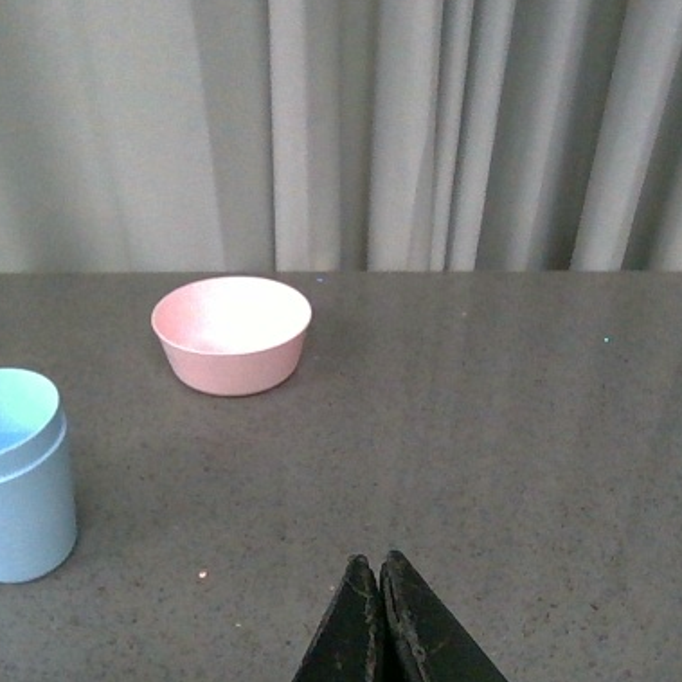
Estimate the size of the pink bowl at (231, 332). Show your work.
Real size ≈ 11.3 cm
Edge pixels: (157, 336), (303, 336)
Size in the image = 303 - 157 = 146 px
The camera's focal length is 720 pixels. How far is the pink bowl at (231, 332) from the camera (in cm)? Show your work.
Distance = focal length × real size / size in the image = 720 × 11.3 / 146 = 55.7 cm
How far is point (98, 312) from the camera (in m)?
0.641
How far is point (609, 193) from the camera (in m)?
0.667
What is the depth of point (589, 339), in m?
0.608
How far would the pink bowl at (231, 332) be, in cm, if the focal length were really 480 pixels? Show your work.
Distance = focal length × real size / size in the image = 480 × 11.3 / 146 = 37.2 cm
